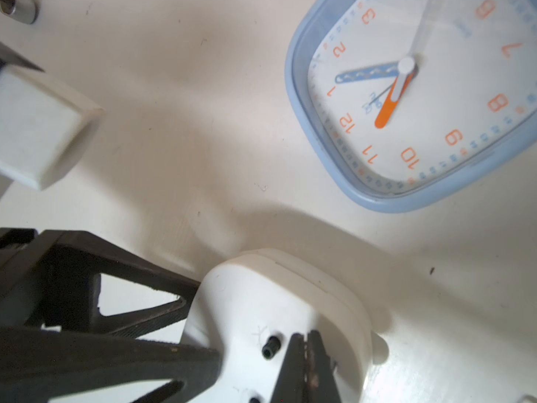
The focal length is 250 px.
The remaining forward travel before the fingers are even with the blue clock at (438,96) is 4.0 cm.
Centering the claw on the blue clock at (438,96) means moving it 5.2 cm to the right and 8.0 cm up.
